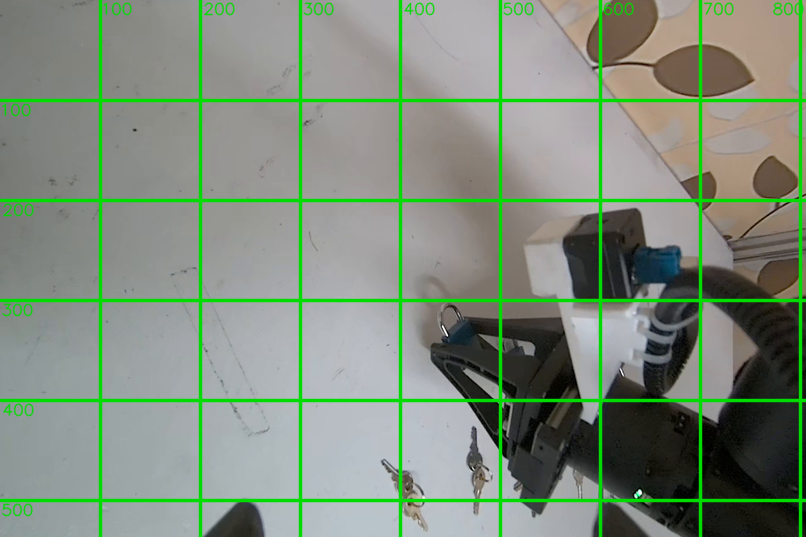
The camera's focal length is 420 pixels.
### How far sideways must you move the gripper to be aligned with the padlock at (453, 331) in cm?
1.9 cm right

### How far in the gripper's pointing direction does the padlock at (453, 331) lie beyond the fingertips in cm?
17.4 cm

